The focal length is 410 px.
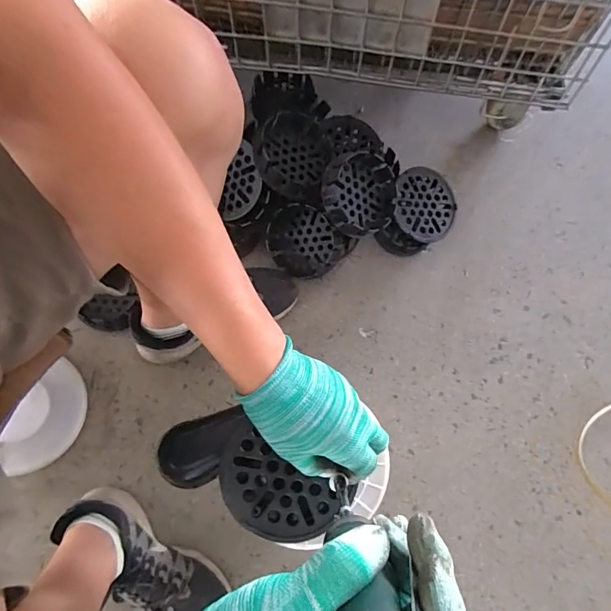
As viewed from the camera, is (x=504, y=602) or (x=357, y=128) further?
(x=357, y=128)

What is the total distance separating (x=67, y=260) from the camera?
0.38 metres

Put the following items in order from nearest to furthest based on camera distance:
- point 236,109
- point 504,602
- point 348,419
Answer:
point 348,419 → point 236,109 → point 504,602

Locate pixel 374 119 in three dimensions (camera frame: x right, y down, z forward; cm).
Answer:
(14.9, -36.8, 91.0)

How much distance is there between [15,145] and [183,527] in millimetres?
591

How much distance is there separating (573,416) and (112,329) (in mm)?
833

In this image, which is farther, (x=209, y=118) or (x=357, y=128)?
(x=357, y=128)

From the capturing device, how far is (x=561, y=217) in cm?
82.4

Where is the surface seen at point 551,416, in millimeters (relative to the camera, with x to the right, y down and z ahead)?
(446, 204, 682)

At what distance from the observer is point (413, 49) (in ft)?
2.27

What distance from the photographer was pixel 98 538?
53.4cm

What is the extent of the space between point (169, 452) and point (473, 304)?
589 mm

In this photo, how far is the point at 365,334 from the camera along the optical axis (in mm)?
757

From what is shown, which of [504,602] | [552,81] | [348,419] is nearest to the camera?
[348,419]

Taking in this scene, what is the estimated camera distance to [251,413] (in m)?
0.33

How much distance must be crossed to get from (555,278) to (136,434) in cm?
82.4

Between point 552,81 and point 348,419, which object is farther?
point 552,81

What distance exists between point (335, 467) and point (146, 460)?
1.468ft

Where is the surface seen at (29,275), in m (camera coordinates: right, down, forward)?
(-0.230, -0.019, 0.376)

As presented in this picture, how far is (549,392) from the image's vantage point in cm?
69.9

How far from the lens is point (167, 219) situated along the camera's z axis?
0.28 m

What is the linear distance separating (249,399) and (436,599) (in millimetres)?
196

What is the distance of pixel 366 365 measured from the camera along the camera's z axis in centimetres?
73.9
